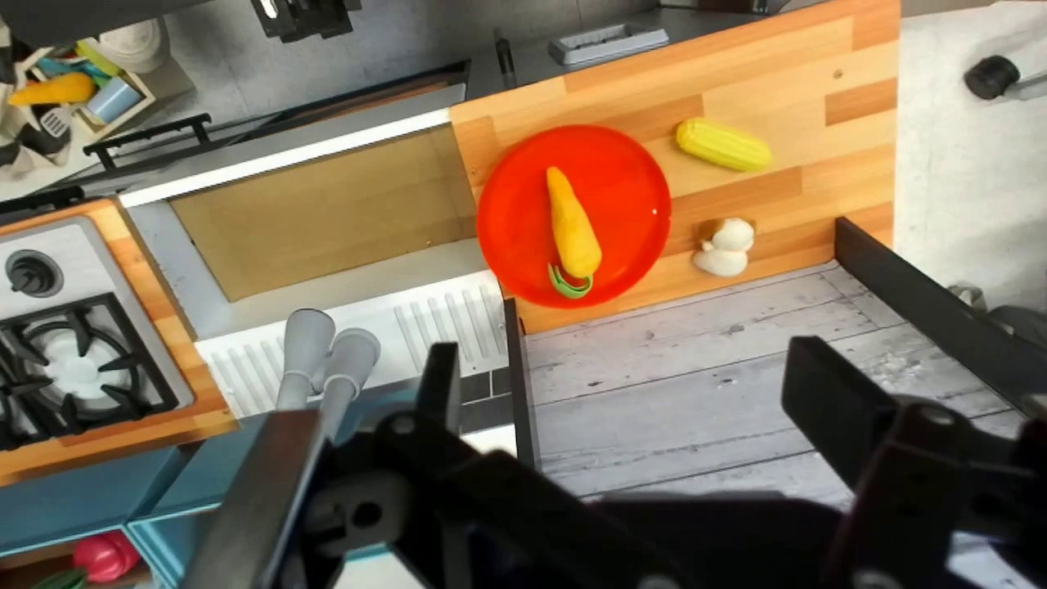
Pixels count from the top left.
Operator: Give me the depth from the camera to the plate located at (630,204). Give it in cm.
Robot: 57cm, roughly.
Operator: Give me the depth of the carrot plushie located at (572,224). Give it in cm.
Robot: 54cm, roughly.
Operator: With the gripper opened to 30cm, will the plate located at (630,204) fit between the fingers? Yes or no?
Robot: yes
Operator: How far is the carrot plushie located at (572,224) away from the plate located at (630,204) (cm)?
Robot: Roughly 7cm in a straight line.
